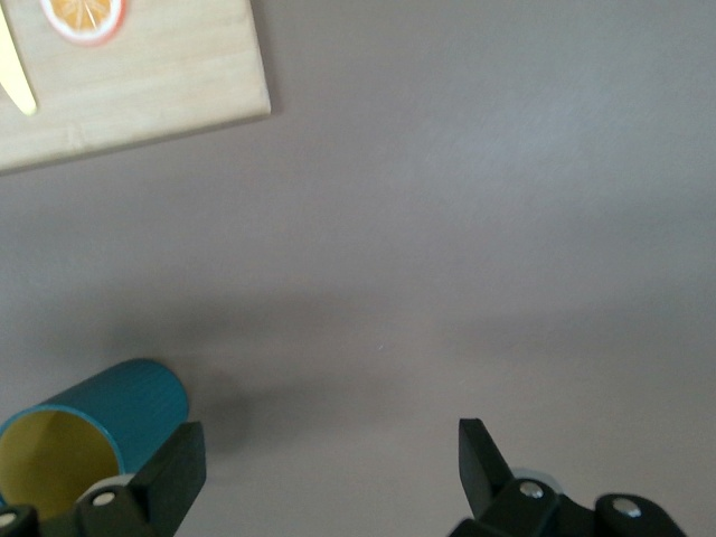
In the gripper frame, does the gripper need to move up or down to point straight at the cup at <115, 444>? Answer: Shift down.
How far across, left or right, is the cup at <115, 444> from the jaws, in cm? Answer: That's 13.0 cm left.
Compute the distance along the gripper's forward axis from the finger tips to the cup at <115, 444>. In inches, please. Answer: The cup at <115, 444>: 3.1 in.
